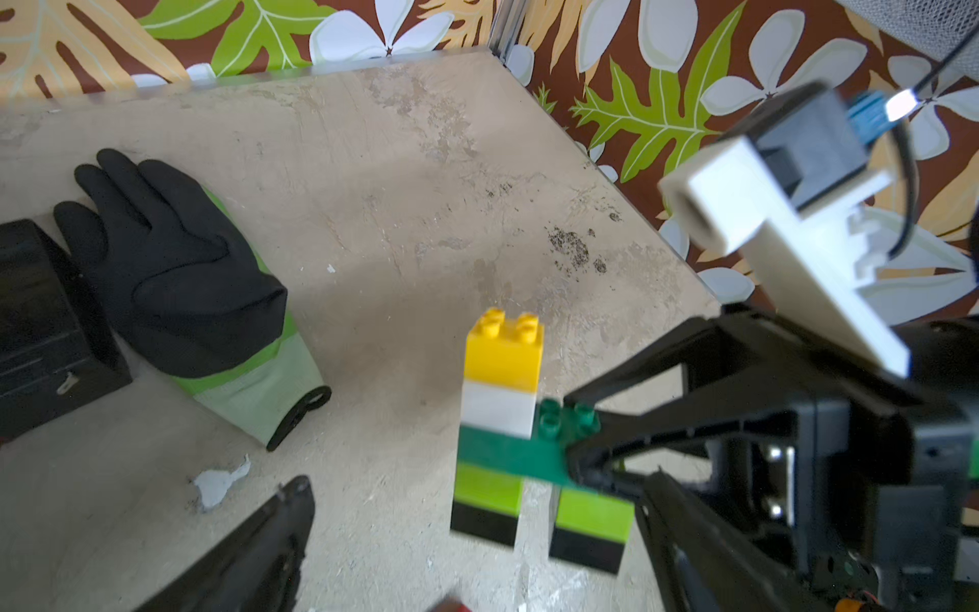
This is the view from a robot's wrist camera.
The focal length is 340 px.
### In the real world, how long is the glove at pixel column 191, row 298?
0.239m

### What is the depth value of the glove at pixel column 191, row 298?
0.240m

